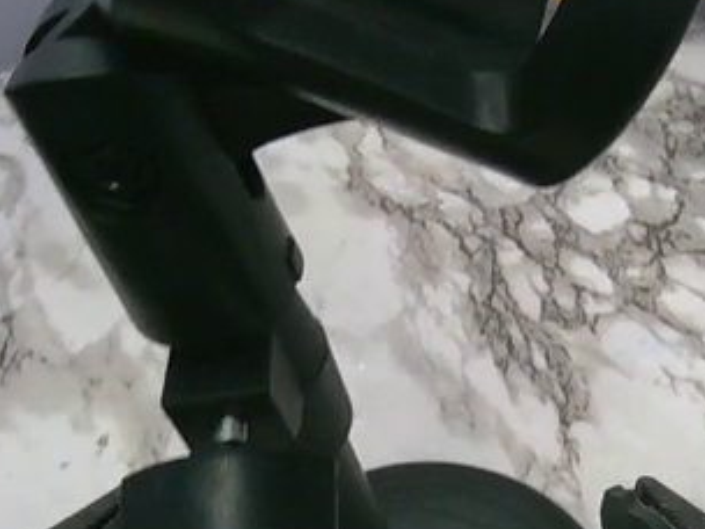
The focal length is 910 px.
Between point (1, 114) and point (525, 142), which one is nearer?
point (525, 142)

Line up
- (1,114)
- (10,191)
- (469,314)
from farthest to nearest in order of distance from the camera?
1. (1,114)
2. (10,191)
3. (469,314)

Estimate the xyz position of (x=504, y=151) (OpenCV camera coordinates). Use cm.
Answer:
(1.4, -1.0, 8.4)

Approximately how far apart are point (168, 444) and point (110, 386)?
0.038 metres

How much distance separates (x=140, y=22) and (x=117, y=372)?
26.2 centimetres

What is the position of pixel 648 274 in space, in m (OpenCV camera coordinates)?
(0.100, 0.003, 0.304)

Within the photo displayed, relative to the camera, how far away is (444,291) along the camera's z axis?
12.63 inches

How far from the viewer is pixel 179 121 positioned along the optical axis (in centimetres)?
9.7

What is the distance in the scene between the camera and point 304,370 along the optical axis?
0.129m

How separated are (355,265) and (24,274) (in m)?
0.140

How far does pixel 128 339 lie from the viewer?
13.43 inches

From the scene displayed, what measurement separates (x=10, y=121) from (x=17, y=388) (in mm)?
175

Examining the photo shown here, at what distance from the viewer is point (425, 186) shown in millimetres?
362

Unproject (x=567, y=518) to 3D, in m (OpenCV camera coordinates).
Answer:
(0.058, 0.068, 0.236)

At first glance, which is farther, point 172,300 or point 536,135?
point 172,300

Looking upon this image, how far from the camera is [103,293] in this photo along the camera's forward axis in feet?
1.188

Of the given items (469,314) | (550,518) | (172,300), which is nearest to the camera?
(172,300)

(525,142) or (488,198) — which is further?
(488,198)

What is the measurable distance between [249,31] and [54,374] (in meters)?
0.283

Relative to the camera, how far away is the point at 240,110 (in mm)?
98

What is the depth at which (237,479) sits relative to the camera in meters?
0.110

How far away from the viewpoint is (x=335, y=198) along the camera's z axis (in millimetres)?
369

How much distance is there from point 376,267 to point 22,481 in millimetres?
142
